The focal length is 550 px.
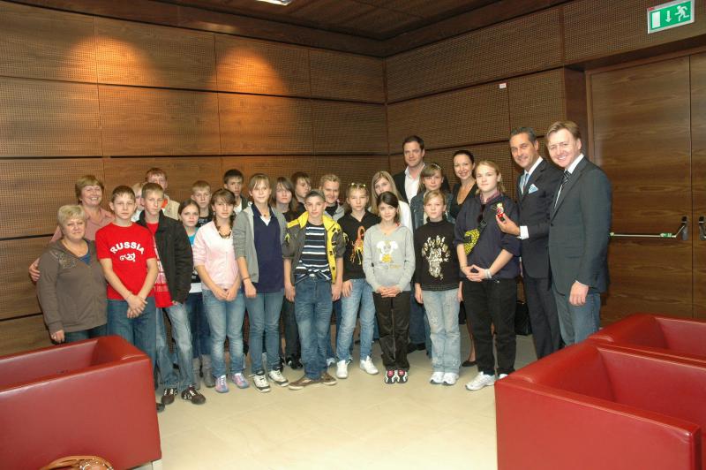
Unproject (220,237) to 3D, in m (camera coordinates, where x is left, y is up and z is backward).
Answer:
(0.94, -0.02, -3.87)

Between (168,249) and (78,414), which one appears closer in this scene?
(78,414)

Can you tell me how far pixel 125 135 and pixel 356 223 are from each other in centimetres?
210

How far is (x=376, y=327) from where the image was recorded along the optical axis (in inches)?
190

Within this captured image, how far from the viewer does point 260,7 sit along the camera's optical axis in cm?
504

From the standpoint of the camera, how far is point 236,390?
392 cm

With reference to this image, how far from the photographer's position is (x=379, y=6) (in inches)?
203

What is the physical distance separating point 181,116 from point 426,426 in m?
3.36

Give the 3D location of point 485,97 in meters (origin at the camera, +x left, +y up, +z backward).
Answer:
(-1.31, 1.35, -5.37)

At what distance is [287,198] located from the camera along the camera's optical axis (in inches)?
168

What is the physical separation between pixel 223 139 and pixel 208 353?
6.71 ft

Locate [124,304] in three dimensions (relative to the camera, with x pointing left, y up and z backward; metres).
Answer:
(1.47, -0.44, -3.51)

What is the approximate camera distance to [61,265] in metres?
3.26

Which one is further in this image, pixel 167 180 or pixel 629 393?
pixel 167 180

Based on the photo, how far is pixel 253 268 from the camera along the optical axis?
3838 millimetres

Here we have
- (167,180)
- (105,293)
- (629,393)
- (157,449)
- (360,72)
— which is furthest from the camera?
(360,72)

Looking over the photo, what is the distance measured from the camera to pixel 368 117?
20.4 feet

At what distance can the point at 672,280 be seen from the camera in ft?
14.9

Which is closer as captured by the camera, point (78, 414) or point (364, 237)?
point (78, 414)

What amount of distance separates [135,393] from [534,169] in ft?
8.60

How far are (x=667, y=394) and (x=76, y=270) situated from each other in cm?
314

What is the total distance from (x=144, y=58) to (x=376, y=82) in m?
2.62

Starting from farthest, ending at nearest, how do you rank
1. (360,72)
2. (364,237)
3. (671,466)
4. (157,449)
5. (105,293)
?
1. (360,72)
2. (364,237)
3. (105,293)
4. (157,449)
5. (671,466)
